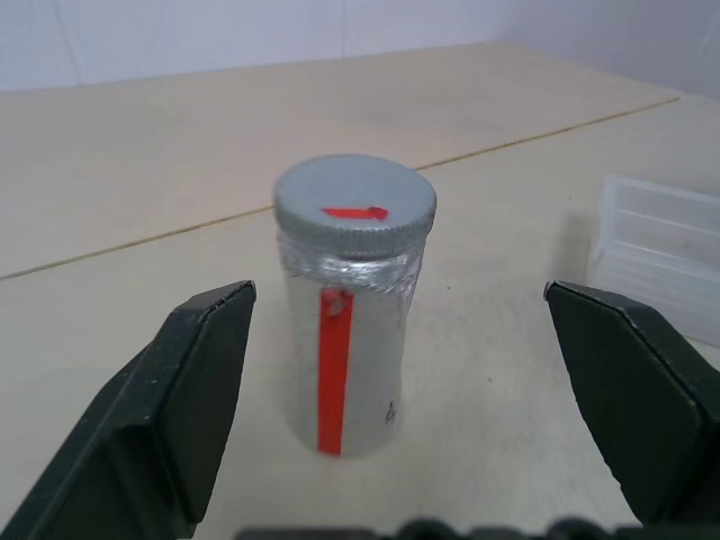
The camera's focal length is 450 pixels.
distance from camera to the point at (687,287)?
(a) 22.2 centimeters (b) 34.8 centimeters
a
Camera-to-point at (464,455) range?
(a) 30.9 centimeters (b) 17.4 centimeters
b
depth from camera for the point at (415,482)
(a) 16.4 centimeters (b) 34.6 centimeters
a
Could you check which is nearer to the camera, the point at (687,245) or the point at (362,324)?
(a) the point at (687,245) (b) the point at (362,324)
b
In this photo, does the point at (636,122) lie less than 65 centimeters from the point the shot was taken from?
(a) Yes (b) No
a
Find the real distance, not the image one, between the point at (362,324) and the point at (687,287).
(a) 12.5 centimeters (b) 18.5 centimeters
b
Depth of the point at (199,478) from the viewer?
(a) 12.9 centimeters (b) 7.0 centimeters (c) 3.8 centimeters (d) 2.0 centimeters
b
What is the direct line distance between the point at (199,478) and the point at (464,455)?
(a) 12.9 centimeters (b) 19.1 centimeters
a
